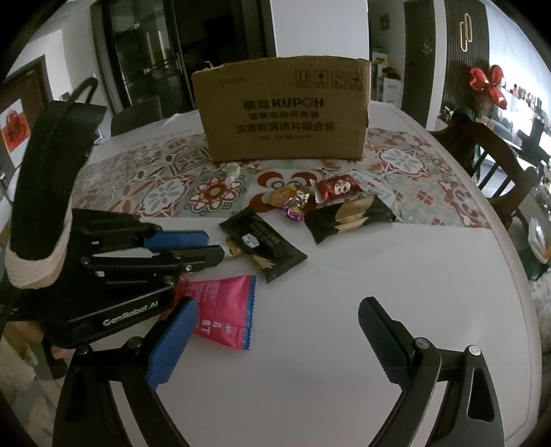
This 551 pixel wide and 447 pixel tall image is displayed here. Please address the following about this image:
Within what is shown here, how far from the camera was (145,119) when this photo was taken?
27.43 inches

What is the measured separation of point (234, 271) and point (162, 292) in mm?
89

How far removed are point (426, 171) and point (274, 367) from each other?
1.096ft

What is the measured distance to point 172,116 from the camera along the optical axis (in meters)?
0.66

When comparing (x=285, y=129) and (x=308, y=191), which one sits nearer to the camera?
(x=308, y=191)

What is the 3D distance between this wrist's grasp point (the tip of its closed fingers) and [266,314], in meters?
0.04

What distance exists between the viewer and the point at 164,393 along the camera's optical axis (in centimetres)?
11.1

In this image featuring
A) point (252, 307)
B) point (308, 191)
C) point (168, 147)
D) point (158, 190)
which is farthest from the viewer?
point (168, 147)

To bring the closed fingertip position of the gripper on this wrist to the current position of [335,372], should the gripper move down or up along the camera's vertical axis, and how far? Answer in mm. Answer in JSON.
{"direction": "down", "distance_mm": 56}

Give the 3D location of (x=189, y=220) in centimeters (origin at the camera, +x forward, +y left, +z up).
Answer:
(23.3, 10.5, 1.9)

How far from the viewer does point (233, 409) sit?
0.350 ft

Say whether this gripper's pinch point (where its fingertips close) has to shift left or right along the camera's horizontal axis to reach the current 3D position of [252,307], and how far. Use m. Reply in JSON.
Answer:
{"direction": "left", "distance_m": 0.021}

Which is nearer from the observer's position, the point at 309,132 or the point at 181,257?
the point at 181,257

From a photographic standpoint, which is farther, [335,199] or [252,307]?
[335,199]

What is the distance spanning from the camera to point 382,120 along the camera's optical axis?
0.41m

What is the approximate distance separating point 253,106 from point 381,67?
148.58 inches

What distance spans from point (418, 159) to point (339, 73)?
0.668 ft

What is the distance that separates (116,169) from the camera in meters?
0.40

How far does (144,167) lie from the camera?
363 mm

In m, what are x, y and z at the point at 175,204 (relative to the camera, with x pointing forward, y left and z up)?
(0.258, 0.138, 0.044)

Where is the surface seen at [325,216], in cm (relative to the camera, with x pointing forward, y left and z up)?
(19.9, -4.5, 1.9)

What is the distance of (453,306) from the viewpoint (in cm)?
13.2

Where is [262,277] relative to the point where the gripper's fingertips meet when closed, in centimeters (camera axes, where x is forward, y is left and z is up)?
(4.6, 1.5, 0.2)

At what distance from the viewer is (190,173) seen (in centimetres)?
30.7

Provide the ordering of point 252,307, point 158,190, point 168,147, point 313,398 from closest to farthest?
point 313,398 → point 252,307 → point 158,190 → point 168,147

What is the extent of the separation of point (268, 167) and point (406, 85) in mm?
3484

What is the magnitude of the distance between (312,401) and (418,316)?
104 mm
